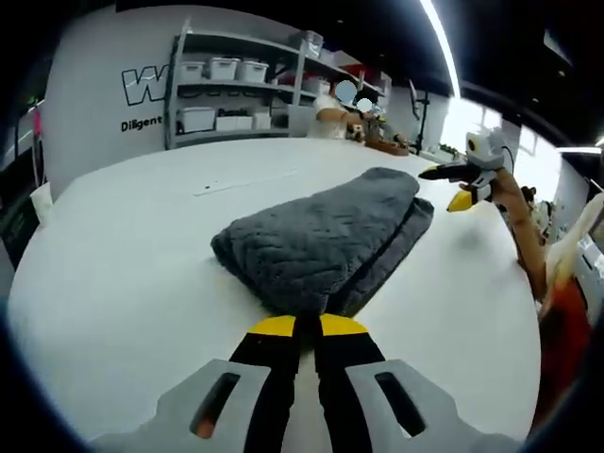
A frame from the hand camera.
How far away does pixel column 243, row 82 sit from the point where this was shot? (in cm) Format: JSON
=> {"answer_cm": 156.3}
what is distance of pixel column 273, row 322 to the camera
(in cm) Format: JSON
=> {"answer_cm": 9.3}
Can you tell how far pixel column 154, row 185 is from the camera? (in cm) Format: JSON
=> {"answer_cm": 32.4}
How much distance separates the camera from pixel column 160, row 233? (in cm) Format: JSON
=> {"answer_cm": 20.2}
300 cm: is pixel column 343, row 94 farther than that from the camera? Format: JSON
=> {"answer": false}
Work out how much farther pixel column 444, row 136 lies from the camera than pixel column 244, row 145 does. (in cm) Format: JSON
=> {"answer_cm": 320.6}
